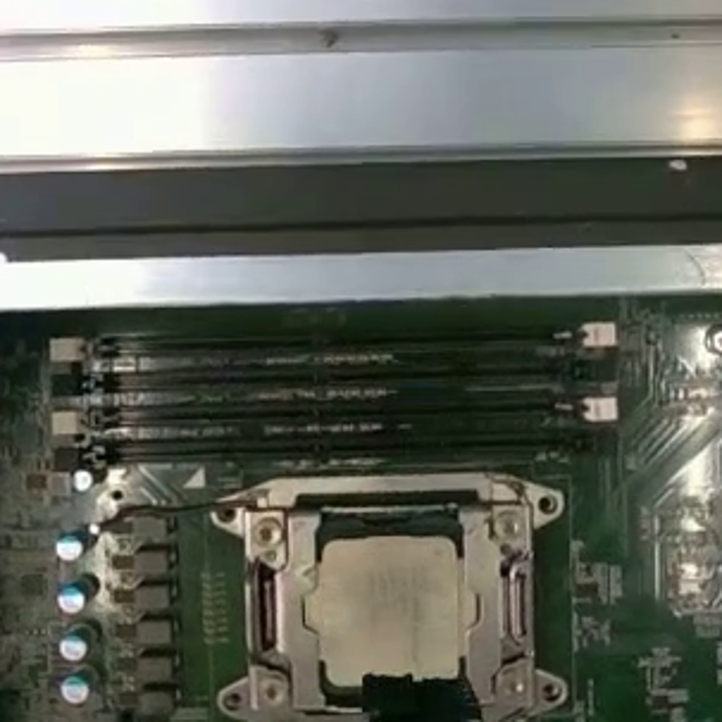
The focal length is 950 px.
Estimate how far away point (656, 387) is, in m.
0.281
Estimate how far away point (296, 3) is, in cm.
30.6
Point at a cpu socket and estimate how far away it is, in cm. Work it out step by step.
Position in the image: (375, 573)
Endpoints: (246, 606), (531, 600)
Size in pixels = √((531 − 246)² + (606 − 600)²) = 285 px
Real size ≈ 8.4 cm
Depth = focal length × real size / size in pixels = 950 × 8.4 / 285 = 28.0 cm
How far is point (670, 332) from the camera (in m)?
0.281
